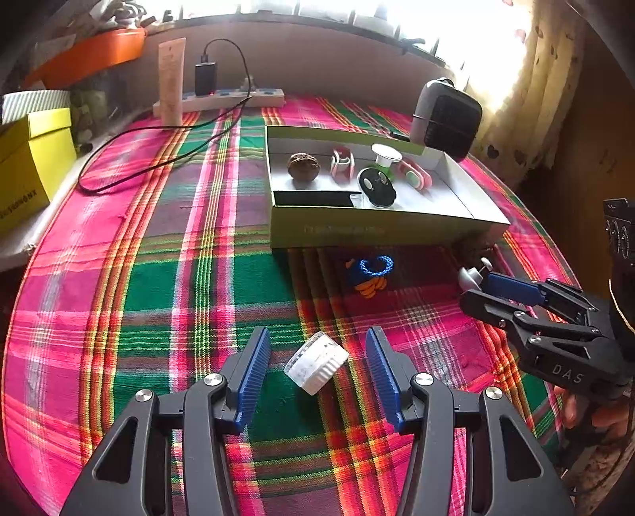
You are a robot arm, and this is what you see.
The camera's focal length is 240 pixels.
<question>What is the depth value of the white ribbed cap at <316, 363>, in inches? No need to be exact. Reply in plain English.</question>
<answer>Looks like 4 in.</answer>
<question>Which has more distance from the camera: point <351, 401> or point <214, 289>? Reply in plain English.</question>
<answer>Point <214, 289>.</answer>
<question>Is point <428, 89> further back in the scene than point <527, 262>? Answer yes or no.</question>
<answer>Yes.</answer>
<question>Looking at this photo, is point <310, 82> farther from the camera than point <172, 332>? Answer yes or no.</question>
<answer>Yes.</answer>
